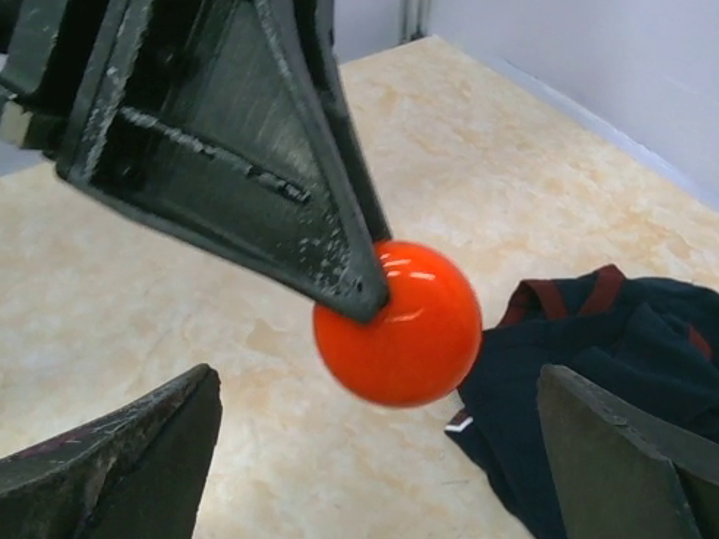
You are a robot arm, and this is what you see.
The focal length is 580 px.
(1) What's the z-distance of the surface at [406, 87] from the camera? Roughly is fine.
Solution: About 0.73 m.
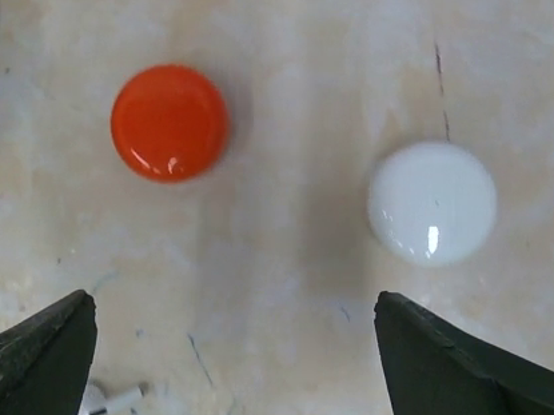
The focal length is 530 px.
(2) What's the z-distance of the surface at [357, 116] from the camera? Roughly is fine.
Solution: About 0.23 m.
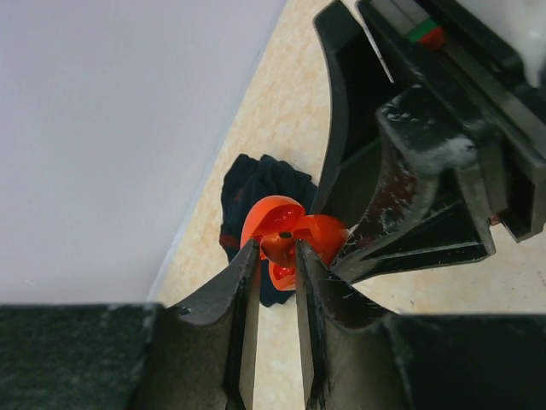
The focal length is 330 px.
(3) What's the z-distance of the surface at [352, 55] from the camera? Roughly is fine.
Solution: About 0.10 m.
